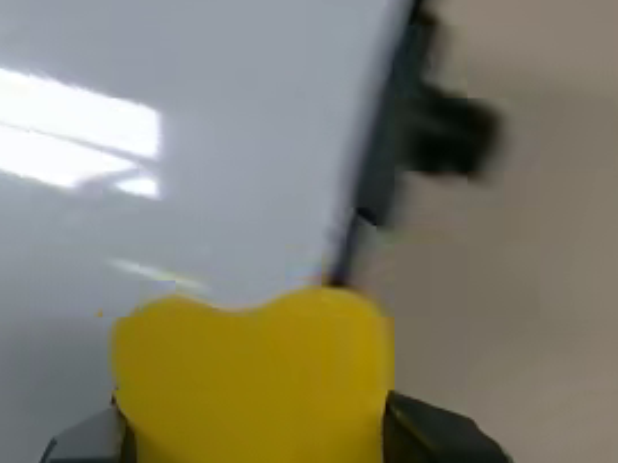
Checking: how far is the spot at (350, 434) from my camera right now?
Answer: 4 in
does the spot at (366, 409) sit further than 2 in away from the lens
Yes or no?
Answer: yes
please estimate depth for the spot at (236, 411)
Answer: 3 in
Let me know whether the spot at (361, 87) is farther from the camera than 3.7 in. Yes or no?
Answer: yes
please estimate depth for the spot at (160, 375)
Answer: 3 in
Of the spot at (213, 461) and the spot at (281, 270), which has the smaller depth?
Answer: the spot at (213, 461)
